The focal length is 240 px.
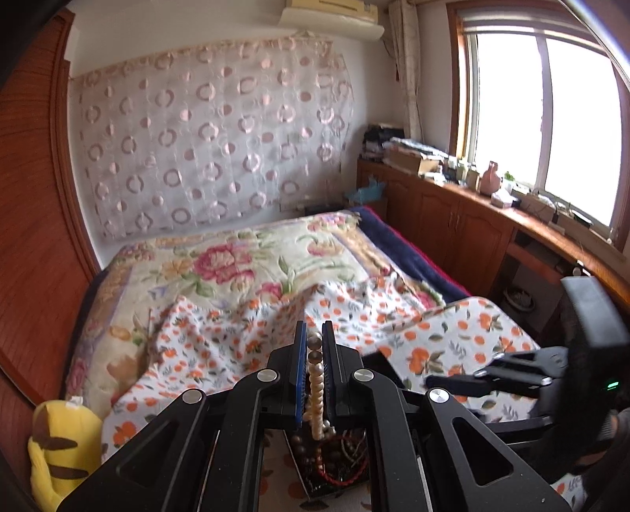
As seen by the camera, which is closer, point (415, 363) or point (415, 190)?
point (415, 363)

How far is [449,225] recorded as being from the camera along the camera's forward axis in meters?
1.36

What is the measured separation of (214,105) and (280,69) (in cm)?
57.7

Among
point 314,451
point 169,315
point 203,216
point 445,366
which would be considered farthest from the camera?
point 203,216

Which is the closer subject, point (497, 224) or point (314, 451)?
point (314, 451)

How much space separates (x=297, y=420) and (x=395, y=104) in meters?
2.46

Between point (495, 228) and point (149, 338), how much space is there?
163.2cm

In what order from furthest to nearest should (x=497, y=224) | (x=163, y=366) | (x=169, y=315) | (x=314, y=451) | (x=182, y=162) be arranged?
(x=182, y=162), (x=497, y=224), (x=169, y=315), (x=163, y=366), (x=314, y=451)

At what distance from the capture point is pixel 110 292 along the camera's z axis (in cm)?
71.1

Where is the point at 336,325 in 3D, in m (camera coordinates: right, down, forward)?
(0.053, 0.139, 0.573)

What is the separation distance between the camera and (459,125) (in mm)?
1397

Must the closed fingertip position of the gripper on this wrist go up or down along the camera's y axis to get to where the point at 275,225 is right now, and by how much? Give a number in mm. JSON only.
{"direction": "up", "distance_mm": 265}

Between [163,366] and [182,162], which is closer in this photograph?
[163,366]

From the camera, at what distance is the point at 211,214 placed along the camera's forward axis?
1.82 meters

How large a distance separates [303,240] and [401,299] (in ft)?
1.81

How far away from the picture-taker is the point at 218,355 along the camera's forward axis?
0.57 metres

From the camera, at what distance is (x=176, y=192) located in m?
1.61

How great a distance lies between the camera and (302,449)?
0.20 metres

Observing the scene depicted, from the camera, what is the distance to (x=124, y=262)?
899mm

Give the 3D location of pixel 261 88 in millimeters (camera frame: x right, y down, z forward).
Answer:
(-404, -1368, 1437)

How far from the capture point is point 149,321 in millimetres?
663

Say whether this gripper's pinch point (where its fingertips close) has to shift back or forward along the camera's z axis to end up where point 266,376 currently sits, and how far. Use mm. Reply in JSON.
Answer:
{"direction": "back", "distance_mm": 55}

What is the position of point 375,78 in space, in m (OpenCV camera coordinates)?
(0.553, -1.745, 1.670)

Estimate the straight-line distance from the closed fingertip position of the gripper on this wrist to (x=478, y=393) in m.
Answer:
0.14

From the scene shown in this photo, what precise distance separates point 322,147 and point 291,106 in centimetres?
44.8

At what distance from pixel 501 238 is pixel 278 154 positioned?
1692 millimetres

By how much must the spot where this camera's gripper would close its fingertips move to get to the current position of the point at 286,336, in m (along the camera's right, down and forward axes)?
(-0.072, 0.142, 0.476)
